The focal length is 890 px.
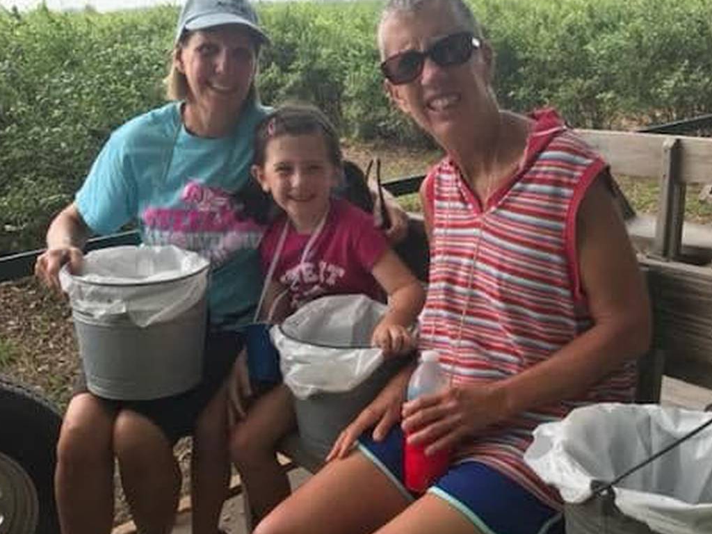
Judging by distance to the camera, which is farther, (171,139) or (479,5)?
(479,5)

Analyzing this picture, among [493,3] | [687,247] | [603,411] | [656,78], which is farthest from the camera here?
[493,3]

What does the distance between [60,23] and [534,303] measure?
5.80 metres

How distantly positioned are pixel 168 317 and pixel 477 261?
732 millimetres

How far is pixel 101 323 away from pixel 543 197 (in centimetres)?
104

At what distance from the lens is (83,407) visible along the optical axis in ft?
7.16

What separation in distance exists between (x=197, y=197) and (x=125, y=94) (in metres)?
4.04

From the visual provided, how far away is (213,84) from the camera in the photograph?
7.70ft

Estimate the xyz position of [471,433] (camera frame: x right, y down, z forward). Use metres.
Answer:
(0.22, 0.32, 1.69)

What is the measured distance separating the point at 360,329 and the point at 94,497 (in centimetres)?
76

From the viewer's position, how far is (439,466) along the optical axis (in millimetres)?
1712

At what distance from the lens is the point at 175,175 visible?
241cm

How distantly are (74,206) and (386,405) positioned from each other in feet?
3.86

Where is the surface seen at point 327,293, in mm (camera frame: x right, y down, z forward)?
(-74, 67, 2302)

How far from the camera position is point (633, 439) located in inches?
60.0

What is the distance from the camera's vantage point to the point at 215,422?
7.27ft

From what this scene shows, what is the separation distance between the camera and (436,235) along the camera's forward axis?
1.96 m

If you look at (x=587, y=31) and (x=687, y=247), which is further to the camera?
(x=587, y=31)

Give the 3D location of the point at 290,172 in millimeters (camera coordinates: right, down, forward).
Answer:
(-162, -232, 2217)

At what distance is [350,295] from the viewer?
88.6 inches

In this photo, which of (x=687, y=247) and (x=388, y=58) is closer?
(x=388, y=58)

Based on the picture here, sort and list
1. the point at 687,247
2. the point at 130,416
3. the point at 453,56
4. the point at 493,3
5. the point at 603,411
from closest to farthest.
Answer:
the point at 603,411 → the point at 453,56 → the point at 130,416 → the point at 687,247 → the point at 493,3

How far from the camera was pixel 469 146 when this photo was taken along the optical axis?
6.08ft
